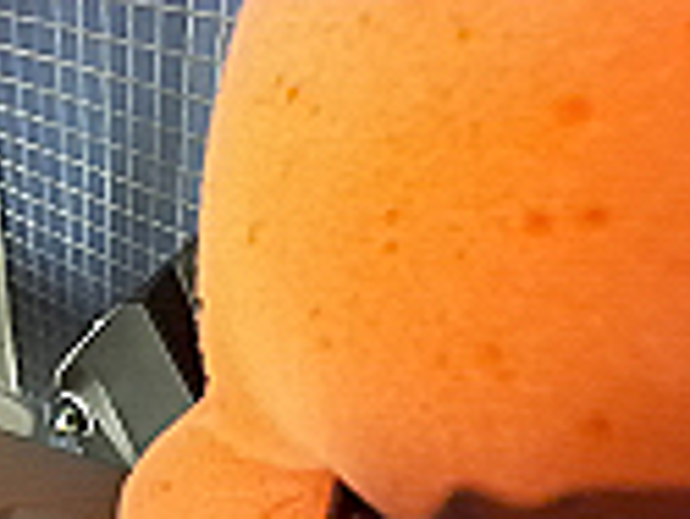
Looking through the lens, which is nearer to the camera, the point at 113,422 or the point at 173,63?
the point at 113,422

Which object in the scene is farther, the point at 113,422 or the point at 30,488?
the point at 113,422

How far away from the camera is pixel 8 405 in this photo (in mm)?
727

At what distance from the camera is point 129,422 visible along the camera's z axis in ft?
1.505

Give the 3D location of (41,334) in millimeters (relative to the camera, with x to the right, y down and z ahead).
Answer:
(-664, 163, 1007)

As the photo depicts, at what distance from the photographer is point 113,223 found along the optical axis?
795mm

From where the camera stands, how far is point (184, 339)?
423 mm

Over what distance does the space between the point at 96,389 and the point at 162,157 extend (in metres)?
0.370

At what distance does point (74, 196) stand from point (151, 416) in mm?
548

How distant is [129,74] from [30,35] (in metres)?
0.229

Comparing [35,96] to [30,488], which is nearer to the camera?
[30,488]

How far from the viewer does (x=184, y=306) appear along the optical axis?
43.8 centimetres

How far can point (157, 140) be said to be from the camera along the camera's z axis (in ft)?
2.292

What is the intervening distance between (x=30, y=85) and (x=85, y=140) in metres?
0.150

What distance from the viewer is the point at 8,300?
1.029 meters

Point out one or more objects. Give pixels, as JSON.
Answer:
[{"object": "orange sponge", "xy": [483, 251]}]

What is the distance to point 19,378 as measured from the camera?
1118mm

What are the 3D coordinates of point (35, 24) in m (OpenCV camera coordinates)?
(-0.494, -0.376, 0.737)
